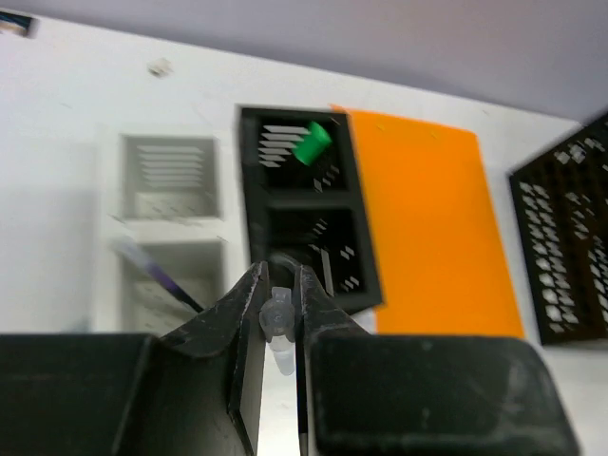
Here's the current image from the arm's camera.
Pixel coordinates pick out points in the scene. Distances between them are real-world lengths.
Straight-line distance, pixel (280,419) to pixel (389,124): 0.412m.
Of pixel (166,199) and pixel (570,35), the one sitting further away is pixel (570,35).
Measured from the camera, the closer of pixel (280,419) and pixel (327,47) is pixel (280,419).
